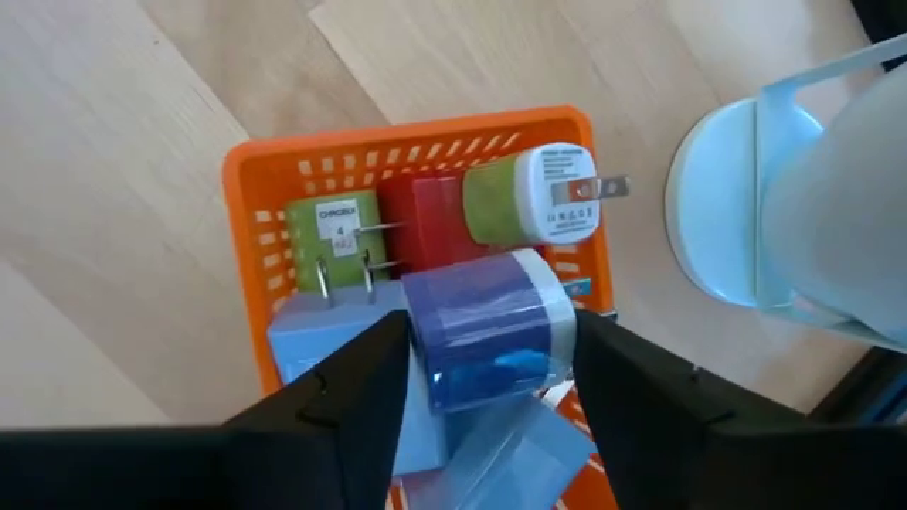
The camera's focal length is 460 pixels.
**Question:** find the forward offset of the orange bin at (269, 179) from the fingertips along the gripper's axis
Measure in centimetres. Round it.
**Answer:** 4

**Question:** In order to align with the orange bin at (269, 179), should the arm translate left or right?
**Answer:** left

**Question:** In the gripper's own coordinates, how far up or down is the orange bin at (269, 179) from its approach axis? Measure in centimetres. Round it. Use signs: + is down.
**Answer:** -3

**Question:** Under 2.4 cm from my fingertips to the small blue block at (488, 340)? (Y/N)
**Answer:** Y.

